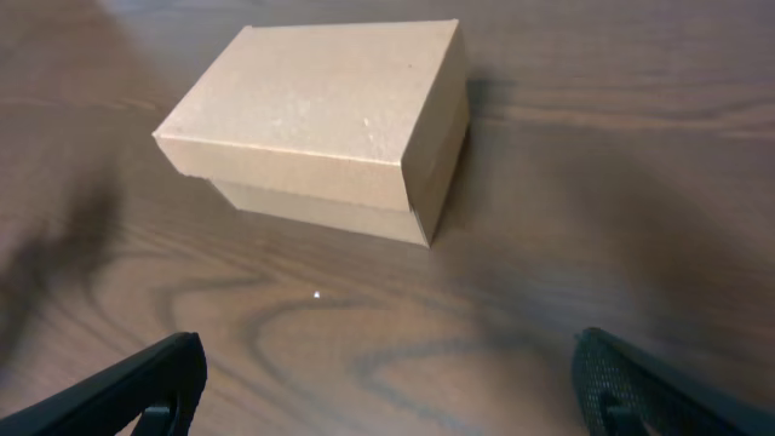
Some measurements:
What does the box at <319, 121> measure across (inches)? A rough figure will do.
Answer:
About 9 inches
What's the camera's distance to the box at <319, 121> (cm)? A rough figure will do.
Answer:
About 25 centimeters
